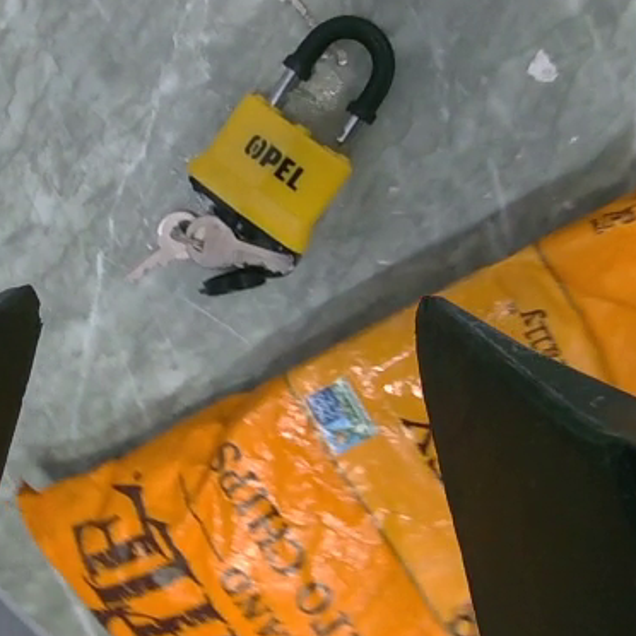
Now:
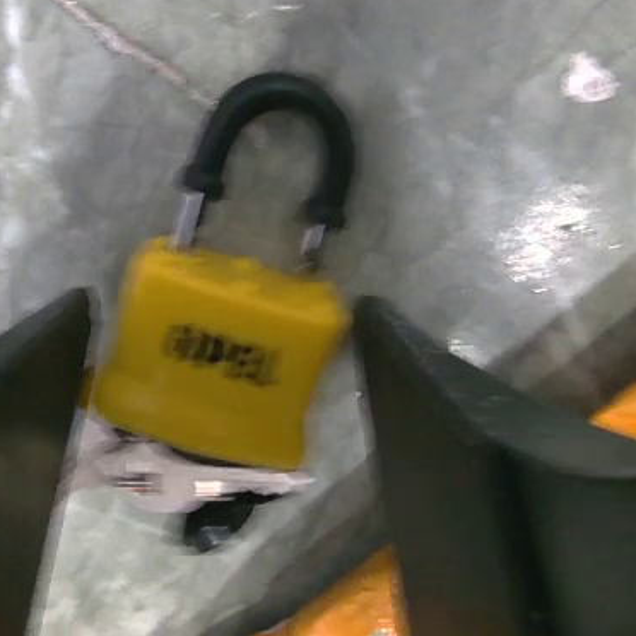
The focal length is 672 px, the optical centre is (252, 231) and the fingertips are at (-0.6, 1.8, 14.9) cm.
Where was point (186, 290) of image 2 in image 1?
[269, 116]
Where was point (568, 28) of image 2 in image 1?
[538, 34]
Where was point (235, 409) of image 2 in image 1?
[273, 197]
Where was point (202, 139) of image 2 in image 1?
[303, 42]
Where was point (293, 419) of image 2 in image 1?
[307, 221]
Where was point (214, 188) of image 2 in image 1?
[303, 74]
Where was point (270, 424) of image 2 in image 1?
[292, 217]
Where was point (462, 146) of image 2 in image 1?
[461, 91]
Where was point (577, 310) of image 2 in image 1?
[507, 210]
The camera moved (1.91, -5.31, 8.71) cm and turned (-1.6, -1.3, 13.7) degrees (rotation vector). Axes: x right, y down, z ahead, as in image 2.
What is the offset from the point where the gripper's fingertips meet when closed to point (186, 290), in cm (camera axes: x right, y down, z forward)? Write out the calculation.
Same point in image 1: (269, 116)
Lens distortion: small
With the camera's turn undone = (269, 116) rotated by (1.6, 1.3, -13.7) degrees = (254, 94)
Disparity in y = 94 − 290 = -196 px
Pixels from centre = 94 − 231 = -137 px
Depth = (focal length × move down − pixels from centre × move ahead) ÷ disparity = (672 × (-5.31) − (-137) × 8.71) ÷ (-196) = (-3568.32 − (-1193.27)) ÷ (-196) = -2375.05 ÷ (-196) = 12.1 cm
Right of the camera = (x − centre x) × depth ÷ focal length = (186 − 252) × 12.1 ÷ 672 = -1.2 cm
Down from the camera = (y − centre y) × depth ÷ focal length = (290 − 231) × 12.1 ÷ 672 = 1.1 cm
From the fingertips = (right, down, depth) − fingertips = (-1.2, 1.1, 12.1) − (-0.6, 1.8, 14.9) = (-0.6, -0.7, -2.8) cm
If I closed now, would that point be between the fingertips? no
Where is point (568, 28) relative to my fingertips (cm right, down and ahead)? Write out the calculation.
Same point in image 1: (538, 34)
Lens distortion: small
With the camera's turn undone = (538, 34) rotated by (1.6, 1.3, -13.7) degrees = (501, -54)
Disparity in y = -54 − 28 = -82 px
Pixels from centre = -54 − 231 = -285 px
Depth = (focal length × move down − pixels from centre × move ahead) ÷ disparity = (672 × (-5.31) − (-285) × 8.71) ÷ (-82) = (-3568.32 − (-2482.35)) ÷ (-82) = -1085.97 ÷ (-82) = 13.2 cm
Right of the camera = (x − centre x) × depth ÷ focal length = (568 − 252) × 13.2 ÷ 672 = 6.2 cm
Down from the camera = (y − centre y) × depth ÷ focal length = (28 − 231) × 13.2 ÷ 672 = -4.0 cm
From the fingertips = (right, down, depth) − fingertips = (6.2, -4.0, 13.2) − (-0.6, 1.8, 14.9) = (6.8, -5.8, -1.7) cm
If I closed now, would that point be between the fingertips? no
